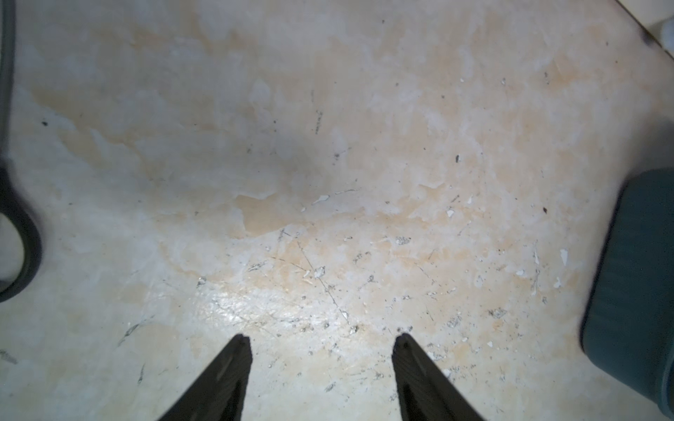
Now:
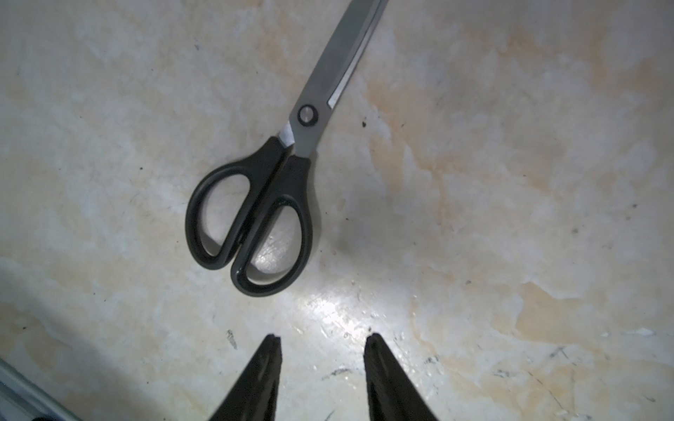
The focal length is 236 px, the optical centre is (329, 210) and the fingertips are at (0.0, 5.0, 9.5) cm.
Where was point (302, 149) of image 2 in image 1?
out of view
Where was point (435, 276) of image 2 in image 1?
[170, 219]
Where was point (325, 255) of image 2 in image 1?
[66, 240]
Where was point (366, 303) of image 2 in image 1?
[124, 264]
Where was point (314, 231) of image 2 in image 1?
[40, 227]
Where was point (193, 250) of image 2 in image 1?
out of view
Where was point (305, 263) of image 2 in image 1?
[38, 262]
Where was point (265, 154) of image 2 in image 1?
out of view
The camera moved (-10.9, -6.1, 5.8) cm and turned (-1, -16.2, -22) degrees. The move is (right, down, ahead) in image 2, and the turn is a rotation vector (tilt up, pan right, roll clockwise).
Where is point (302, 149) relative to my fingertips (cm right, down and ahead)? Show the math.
In image 1: out of view, so can't triangulate
Depth ≈ 11.4 cm
Right of the camera = (x - centre x) * depth / focal length = (302 - 329) * 11.4 / 236 = -1.3 cm
Down from the camera = (y - centre y) * depth / focal length = (149 - 210) * 11.4 / 236 = -2.9 cm
Offset = (right, down, depth) - fingertips = (-1.3, -2.9, 11.4) - (0.0, 5.0, 9.5) = (-1.3, -7.9, 1.9) cm
If I closed now, would that point be between the fingertips? no
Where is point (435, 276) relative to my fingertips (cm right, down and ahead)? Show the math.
In image 1: (170, 219)
Lens distortion: small
Corrected for the turn = (170, 219) rotated by (1, 16.2, 22) degrees = (259, 173)
Shift in x = 259 - 435 = -176 px
Pixels from centre = 259 - 329 = -70 px
Depth = (focal length * move right - pixels from centre * move ahead) / shift = (236 * (-10.9) - (-70) * 5.8) / (-176) = (-2572.4 - (-406)) / (-176) = -2166.4 / (-176) = 12.3 cm
Right of the camera ≈ 5.6 cm
Down from the camera ≈ 3.3 cm
Offset = (right, down, depth) - fingertips = (5.6, 3.3, 12.3) - (0.0, 5.0, 9.5) = (5.6, -1.7, 2.8) cm
If I closed now, would that point be between the fingertips? no
